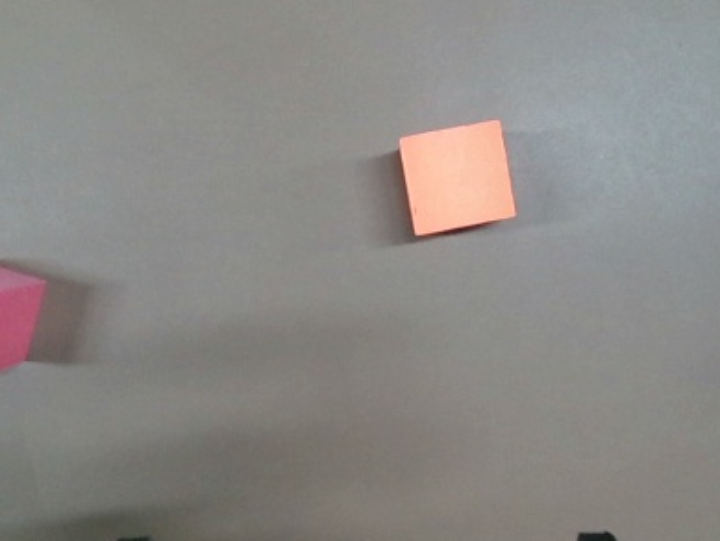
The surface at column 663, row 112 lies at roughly 18.6 inches from the camera.
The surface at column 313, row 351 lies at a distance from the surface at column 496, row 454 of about 5.8 inches.
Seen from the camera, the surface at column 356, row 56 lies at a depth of 19.1 inches.
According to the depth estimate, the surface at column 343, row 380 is 19.7 inches from the camera.
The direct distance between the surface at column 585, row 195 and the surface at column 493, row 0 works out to 5.7 inches.
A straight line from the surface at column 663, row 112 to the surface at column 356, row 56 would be 8.3 inches long.
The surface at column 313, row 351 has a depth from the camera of 19.7 inches.
